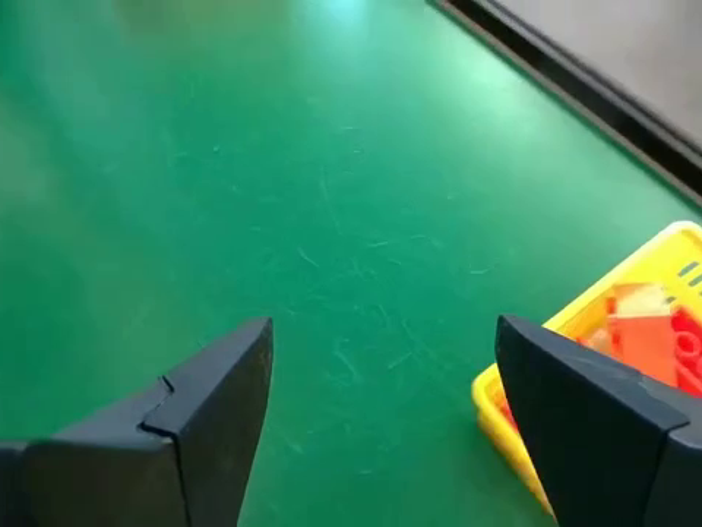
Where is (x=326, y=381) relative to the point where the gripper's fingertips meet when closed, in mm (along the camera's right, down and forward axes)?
(-23, 44, 144)

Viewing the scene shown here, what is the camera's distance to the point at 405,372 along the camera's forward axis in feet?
0.843

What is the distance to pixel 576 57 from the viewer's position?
1.215 feet

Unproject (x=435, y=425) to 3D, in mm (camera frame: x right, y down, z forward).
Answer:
(43, 82, 244)

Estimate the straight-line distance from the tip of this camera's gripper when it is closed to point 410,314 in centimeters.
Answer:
16.7

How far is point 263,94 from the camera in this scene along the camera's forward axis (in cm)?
35.9

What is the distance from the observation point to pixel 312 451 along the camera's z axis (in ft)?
0.776

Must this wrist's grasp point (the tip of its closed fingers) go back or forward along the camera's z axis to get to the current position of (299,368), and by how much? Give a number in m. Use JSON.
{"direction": "forward", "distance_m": 0.148}

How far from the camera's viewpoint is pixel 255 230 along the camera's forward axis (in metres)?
0.299

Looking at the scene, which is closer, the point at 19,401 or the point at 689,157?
the point at 19,401

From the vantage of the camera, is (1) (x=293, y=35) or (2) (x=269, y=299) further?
(1) (x=293, y=35)

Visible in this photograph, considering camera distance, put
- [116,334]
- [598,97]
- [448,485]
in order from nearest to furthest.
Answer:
[448,485] < [116,334] < [598,97]

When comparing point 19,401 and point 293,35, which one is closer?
point 19,401

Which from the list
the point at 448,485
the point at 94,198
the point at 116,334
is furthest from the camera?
the point at 94,198

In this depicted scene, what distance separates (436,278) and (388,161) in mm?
94

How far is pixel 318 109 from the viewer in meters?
0.353

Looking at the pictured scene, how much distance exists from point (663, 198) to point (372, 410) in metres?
0.244

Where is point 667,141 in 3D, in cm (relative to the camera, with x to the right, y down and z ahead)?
(22.1, -8.5, 33.0)

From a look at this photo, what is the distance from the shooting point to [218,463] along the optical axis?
73 millimetres

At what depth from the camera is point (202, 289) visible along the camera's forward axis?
27.8 centimetres

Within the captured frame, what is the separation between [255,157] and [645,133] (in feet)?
0.911

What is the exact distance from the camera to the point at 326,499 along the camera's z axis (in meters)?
0.226

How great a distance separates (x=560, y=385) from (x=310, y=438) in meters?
0.180

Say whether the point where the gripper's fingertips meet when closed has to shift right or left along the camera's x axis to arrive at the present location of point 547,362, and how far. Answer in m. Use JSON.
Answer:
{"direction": "right", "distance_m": 0.024}

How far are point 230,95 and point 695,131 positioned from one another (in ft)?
1.108

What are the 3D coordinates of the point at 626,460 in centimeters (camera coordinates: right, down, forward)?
(3.8, 2.7, 6.6)

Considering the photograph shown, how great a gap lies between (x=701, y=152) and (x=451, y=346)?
22.9cm
